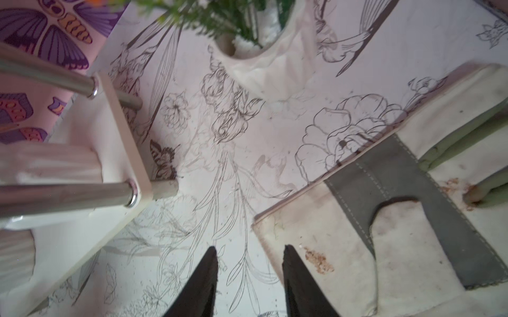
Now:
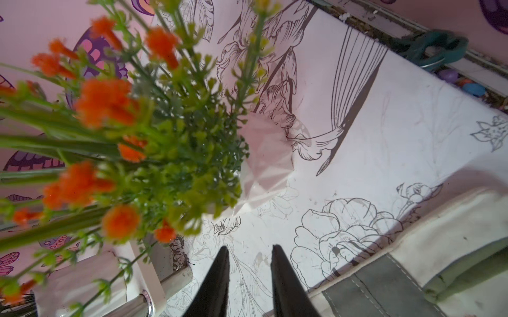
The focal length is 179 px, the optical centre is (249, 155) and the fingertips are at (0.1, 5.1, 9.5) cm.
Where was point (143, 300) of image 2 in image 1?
[128, 187]
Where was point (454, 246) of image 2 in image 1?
[451, 120]
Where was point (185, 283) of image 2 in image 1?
[169, 193]
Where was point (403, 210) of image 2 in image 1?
[410, 101]
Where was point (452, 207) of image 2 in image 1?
[457, 84]
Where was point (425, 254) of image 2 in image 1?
[425, 131]
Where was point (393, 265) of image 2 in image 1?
[396, 144]
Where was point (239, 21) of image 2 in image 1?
out of view
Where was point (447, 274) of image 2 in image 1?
[441, 145]
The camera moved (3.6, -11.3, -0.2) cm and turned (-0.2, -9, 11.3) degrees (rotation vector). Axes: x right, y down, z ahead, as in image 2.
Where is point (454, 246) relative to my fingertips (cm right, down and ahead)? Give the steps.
Match in image 1: (451, 120)
Lens distortion: small
With the camera's turn undone = (451, 120) rotated by (0.2, 9, -11.3) degrees = (515, 60)
Shift in y = 60 - 246 = -186 px
Pixels from centre = 60 - 155 = -95 px
Depth = (focal length × move down - pixels from centre × move ahead) / shift = (179 × (-11.3) - (-95) × (-0.2)) / (-186) = (-2022.7 - 19) / (-186) = -2041.7 / (-186) = 11.0 cm
Right of the camera ≈ 12.7 cm
Down from the camera ≈ 5.2 cm
Offset = (right, down, depth) - fingertips = (12.7, 5.2, 11.0) - (0.1, 5.1, 9.5) = (12.6, 0.1, 1.5) cm
Between the fingers? no
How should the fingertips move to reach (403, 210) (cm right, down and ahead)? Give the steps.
Match in image 1: (410, 101)
Lens distortion: small
With the camera's turn undone = (410, 101) rotated by (0.2, 9, -11.3) degrees = (452, 52)
Shift in y = 52 - 210 = -158 px
Pixels from centre = 52 - 155 = -103 px
Depth = (focal length × move down - pixels from centre × move ahead) / shift = (179 × (-11.3) - (-103) × (-0.2)) / (-158) = (-2022.7 - 20.6) / (-158) = -2043.3 / (-158) = 12.9 cm
Right of the camera ≈ 11.2 cm
Down from the camera ≈ 3.7 cm
Offset = (right, down, depth) - fingertips = (11.2, 3.7, 12.9) - (0.1, 5.1, 9.5) = (11.1, -1.4, 3.4) cm
Between the fingers? no
